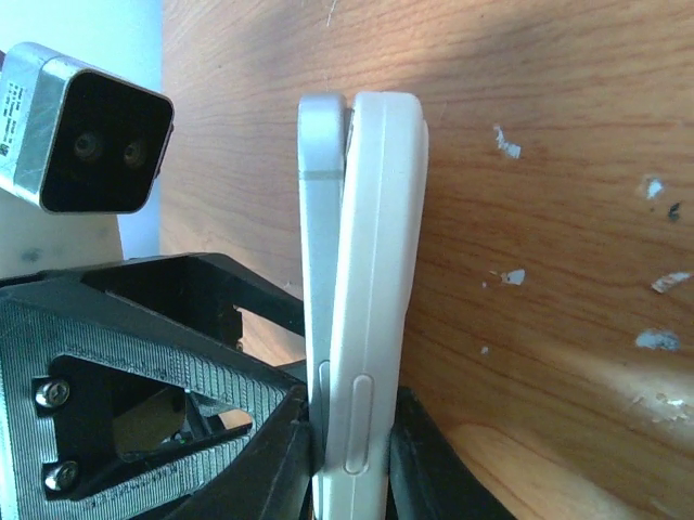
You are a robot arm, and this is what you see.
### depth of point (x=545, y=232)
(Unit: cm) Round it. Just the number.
9

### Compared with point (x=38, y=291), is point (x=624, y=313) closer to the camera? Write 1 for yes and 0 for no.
1

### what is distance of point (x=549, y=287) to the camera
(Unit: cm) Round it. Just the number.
9

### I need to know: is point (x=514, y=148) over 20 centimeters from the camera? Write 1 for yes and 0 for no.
0

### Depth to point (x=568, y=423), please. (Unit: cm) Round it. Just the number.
9

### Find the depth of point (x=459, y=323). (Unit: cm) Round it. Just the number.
12

